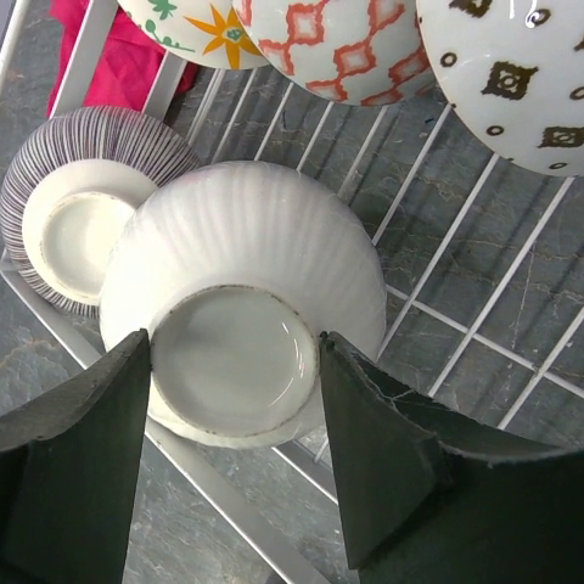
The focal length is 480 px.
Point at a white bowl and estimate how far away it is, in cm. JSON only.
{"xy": [243, 260], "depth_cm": 14.6}
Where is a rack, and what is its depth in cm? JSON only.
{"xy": [251, 526], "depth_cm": 16.2}
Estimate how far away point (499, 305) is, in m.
0.216
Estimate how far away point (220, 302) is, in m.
0.145
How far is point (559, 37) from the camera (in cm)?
10.6
